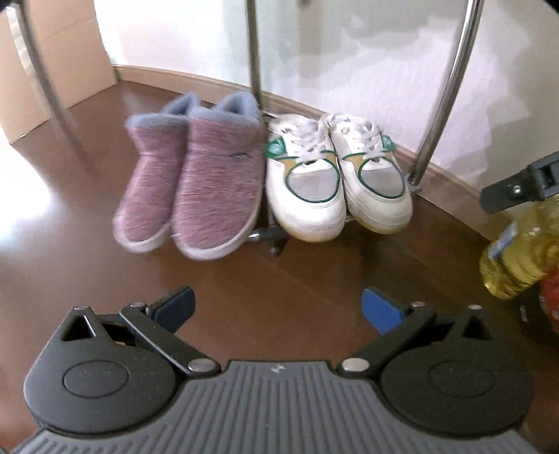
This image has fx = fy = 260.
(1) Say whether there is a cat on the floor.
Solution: No, there isn't.
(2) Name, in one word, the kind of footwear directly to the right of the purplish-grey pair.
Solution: Sneakers
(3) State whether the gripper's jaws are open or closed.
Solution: Open
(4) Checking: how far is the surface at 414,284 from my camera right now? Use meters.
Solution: 0.378
